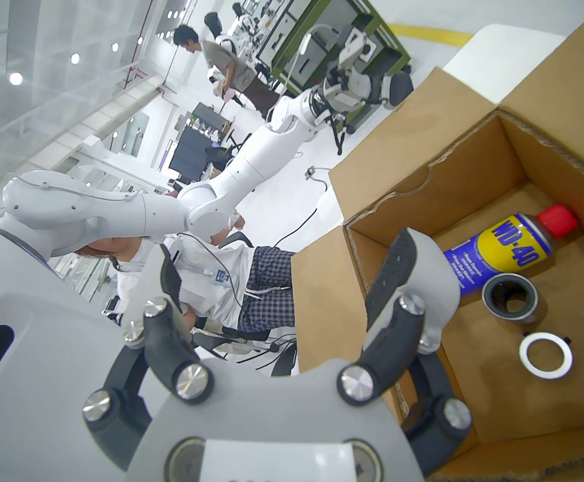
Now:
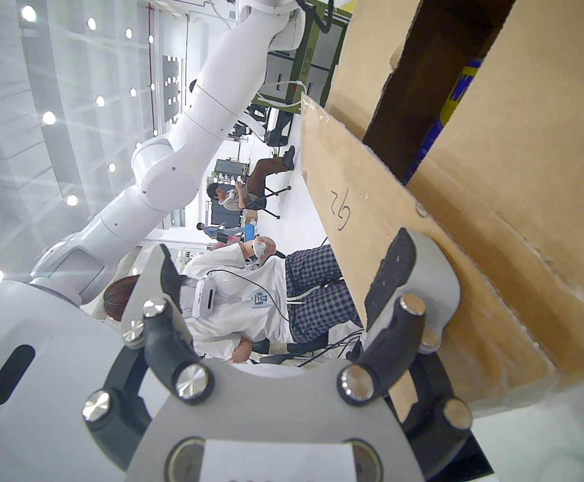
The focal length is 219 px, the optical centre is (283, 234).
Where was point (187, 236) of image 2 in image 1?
[137, 169]
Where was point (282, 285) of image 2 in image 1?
[245, 274]
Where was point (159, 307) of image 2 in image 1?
on the gripper
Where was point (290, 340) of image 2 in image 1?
[234, 326]
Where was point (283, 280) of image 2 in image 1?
[246, 269]
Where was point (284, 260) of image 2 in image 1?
[252, 250]
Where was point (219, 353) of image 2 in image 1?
hidden
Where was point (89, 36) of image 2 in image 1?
out of view
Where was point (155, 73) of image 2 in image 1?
out of view
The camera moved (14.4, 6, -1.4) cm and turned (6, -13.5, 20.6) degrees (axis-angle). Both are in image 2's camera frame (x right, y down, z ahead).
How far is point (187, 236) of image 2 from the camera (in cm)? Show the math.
Same point in image 1: (137, 169)
Lens distortion: small
Corrected for the turn = (137, 169) rotated by (-6, 13.5, -20.6) degrees = (196, 238)
Shift in x = 196 − 187 = 9 px, too small to triangulate
Depth by eye ≈ 576.0 cm
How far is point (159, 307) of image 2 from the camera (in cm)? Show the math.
Same point in image 1: it moves with the camera, so can't triangulate
Depth by eye ≈ 7.7 cm
